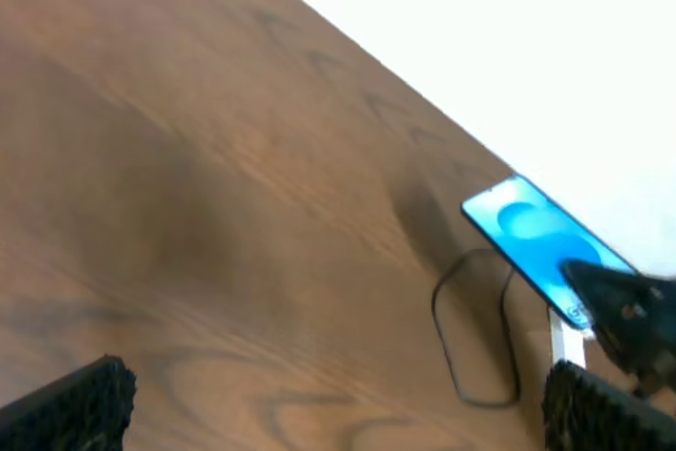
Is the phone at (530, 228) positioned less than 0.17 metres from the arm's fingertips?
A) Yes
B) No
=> B)
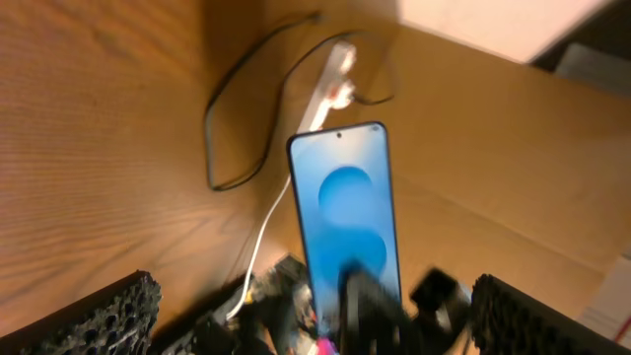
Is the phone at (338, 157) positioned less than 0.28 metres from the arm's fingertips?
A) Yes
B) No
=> A)
